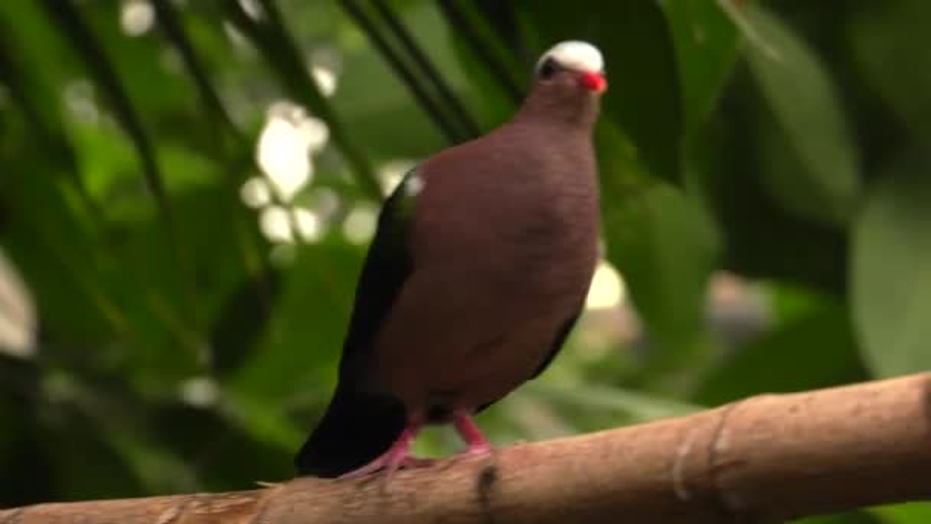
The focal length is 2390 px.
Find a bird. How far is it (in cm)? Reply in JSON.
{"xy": [469, 276], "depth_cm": 103.4}
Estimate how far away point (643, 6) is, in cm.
108.9
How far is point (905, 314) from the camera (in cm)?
144.3
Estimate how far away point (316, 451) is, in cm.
112.1
